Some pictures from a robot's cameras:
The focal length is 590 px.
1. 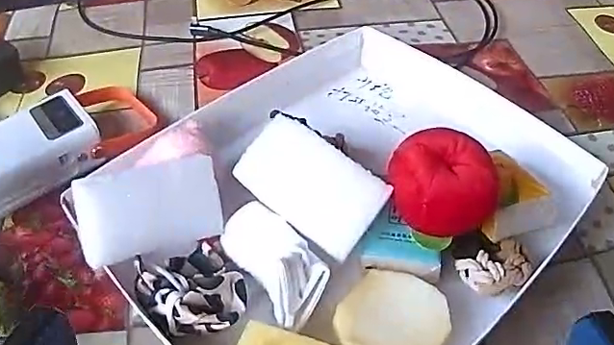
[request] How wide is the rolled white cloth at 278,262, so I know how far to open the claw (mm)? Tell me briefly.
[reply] Just about 40 mm.
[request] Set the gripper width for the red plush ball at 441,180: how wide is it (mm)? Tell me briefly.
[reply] Around 67 mm across.
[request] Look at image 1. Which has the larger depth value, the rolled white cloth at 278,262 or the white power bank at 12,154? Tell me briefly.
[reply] The white power bank, I'd say.
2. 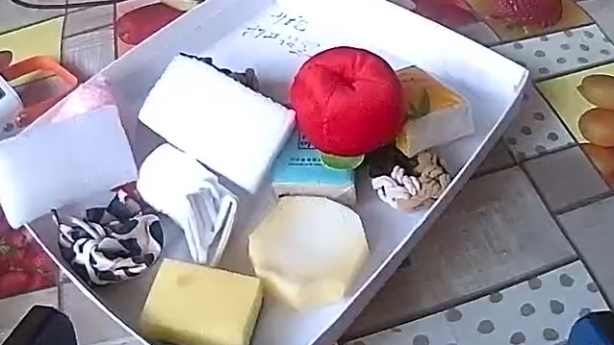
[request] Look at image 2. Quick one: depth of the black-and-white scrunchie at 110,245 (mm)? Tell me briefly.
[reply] 324 mm from the camera.
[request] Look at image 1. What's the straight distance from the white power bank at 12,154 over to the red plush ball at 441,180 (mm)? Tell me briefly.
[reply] That's roughly 309 mm.
